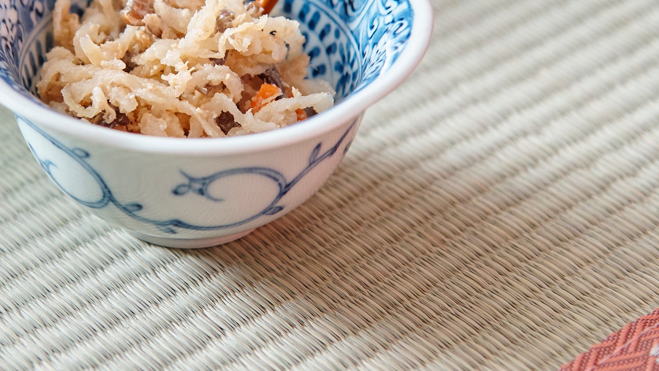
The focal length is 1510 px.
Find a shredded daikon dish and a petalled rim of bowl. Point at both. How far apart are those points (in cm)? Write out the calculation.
Shredded daikon dish: at (178, 60), depth ~ 29.2 cm
Petalled rim of bowl: at (170, 144), depth ~ 26.5 cm
Difference across the image ~ 1.4 cm
Depth difference = 29.2 - 26.5 = 2.7 cm
Distance = sqrt(difference across the image**2 + depth difference**2) = sqrt(1.4**2 + 2.7**2) = 3.0 cm
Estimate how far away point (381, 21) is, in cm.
29.2
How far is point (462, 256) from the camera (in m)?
0.306
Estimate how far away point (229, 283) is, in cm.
30.1
